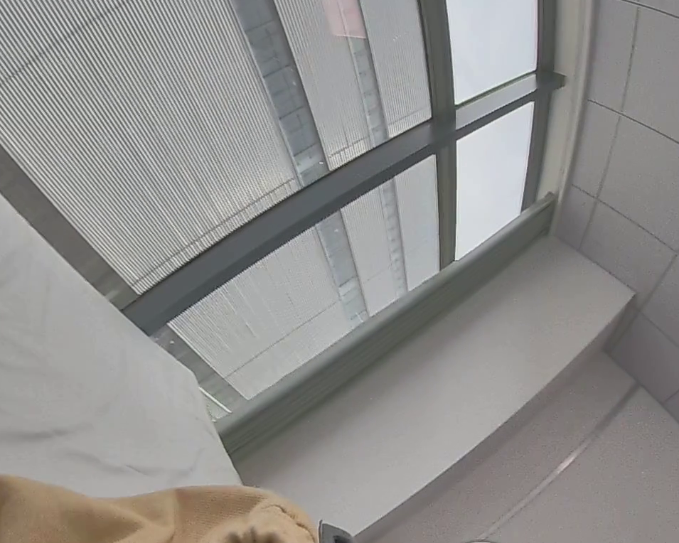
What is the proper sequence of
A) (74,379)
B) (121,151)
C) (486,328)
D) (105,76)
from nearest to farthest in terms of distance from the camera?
(74,379) < (105,76) < (121,151) < (486,328)

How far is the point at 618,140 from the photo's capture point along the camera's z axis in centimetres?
175.4

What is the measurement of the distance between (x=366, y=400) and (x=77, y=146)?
187.5 cm

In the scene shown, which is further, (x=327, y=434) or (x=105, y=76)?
(x=327, y=434)

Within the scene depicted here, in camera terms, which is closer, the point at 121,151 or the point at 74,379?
the point at 74,379

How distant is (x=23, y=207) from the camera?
92.6 cm

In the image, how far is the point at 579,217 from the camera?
2.262m

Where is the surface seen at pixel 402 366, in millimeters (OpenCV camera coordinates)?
(389, 564, 2175)

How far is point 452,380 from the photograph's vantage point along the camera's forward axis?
2061mm

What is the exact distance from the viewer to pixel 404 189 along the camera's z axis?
6.005 ft

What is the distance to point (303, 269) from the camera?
5.566ft

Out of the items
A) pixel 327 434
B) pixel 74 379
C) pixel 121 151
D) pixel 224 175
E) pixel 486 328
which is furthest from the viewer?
pixel 486 328

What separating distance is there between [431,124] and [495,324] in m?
1.258

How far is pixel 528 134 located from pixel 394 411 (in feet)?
6.146

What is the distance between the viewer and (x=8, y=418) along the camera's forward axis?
1.228 feet

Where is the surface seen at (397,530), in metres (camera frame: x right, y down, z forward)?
(0.444, 1.757, 2.143)

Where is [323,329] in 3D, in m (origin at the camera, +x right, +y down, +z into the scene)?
(-0.084, 0.314, 2.001)

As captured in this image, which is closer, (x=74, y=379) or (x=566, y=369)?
(x=74, y=379)

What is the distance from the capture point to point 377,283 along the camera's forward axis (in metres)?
2.058

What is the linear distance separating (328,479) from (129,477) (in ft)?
4.919

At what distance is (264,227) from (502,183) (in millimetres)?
1587

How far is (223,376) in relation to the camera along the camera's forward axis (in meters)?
1.741

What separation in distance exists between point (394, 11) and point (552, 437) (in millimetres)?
2739
